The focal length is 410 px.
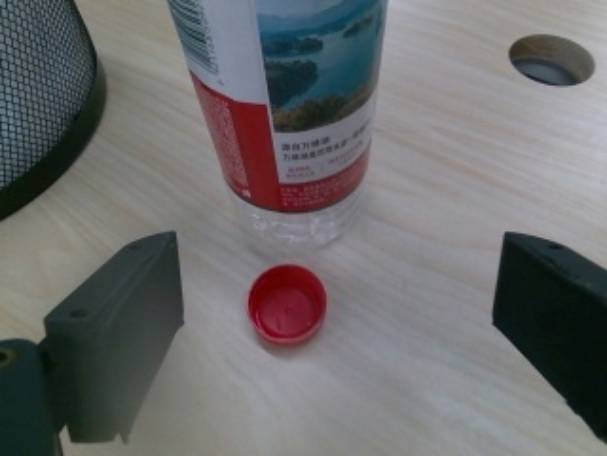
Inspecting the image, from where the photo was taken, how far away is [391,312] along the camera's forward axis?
0.580ft

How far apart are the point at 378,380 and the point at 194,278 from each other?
9.2cm

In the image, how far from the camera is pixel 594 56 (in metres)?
0.257

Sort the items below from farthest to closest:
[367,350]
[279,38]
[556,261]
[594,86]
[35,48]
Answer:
1. [594,86]
2. [35,48]
3. [367,350]
4. [279,38]
5. [556,261]

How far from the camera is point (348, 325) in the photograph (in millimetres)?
175

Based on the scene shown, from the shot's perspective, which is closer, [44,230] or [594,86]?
[44,230]

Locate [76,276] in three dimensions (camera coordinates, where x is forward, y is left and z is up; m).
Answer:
(0.192, 0.106, -0.023)

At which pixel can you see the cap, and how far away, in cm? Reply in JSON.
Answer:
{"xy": [285, 304], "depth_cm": 17.8}

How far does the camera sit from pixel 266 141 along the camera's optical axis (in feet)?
0.442

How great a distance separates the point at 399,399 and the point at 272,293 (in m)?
0.067

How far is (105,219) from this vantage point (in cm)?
20.8

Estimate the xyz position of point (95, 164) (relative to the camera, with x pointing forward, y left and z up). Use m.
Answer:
(0.228, 0.116, 0.035)

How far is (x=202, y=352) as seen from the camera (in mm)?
171

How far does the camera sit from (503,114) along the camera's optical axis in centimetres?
23.5

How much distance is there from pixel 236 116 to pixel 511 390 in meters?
0.144

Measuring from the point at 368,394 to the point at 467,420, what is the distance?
0.037m

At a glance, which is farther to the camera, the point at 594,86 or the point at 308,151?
the point at 594,86

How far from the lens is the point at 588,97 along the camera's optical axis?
239 mm

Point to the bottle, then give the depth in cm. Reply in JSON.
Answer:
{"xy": [289, 105], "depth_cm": 12.3}
